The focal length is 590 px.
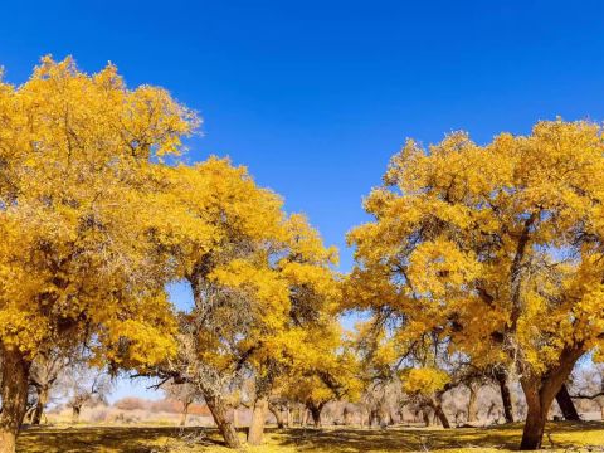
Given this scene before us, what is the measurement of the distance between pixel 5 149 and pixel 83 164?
6.14 feet

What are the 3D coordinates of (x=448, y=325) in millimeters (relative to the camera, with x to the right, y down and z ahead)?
(4557, 3070, 18057)

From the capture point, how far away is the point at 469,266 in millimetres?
16209

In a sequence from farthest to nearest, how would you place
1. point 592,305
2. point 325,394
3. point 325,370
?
point 325,394 > point 325,370 > point 592,305

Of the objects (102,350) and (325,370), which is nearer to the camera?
(102,350)

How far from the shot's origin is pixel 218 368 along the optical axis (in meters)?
22.3

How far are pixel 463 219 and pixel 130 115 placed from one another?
11.4 metres

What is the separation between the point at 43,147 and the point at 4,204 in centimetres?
187

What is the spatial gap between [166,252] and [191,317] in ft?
14.4

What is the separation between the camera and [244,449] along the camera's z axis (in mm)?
22388

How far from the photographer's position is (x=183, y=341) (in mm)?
20510

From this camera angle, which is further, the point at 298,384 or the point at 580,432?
the point at 298,384

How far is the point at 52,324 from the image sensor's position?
15.9m

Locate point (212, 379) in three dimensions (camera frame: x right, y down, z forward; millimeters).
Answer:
(-3198, 5446, 20950)

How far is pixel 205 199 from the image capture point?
75.6 feet

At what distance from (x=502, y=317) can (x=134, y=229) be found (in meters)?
10.4

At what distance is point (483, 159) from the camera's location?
17405 millimetres

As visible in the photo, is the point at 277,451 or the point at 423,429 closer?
the point at 277,451

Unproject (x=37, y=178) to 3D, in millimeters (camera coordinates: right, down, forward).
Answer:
(-6577, -1203, 14753)

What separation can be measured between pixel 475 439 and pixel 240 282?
38.0ft

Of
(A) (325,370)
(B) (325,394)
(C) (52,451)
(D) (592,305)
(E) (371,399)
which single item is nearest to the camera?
(D) (592,305)

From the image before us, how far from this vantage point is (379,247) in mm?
18387

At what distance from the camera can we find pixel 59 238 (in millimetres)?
14285
